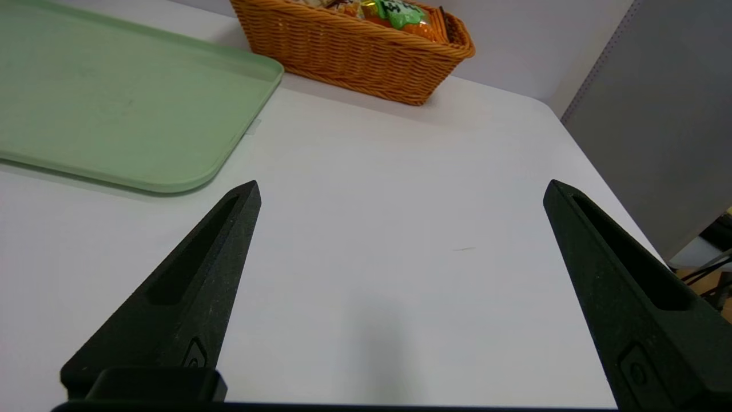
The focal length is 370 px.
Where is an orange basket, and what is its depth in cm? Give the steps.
Location: (331, 47)
Edge pixels: (250, 44), (460, 61)
Size in the image = sqrt((460 - 250)^2 + (61 - 44)^2) = 211 px
True size ≈ 24.8 cm
Depth = focal length * true size / size in the image = 370 * 24.8 / 211 = 43.5 cm
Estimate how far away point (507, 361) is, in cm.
21.9
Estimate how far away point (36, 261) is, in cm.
19.9
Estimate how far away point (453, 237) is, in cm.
29.5
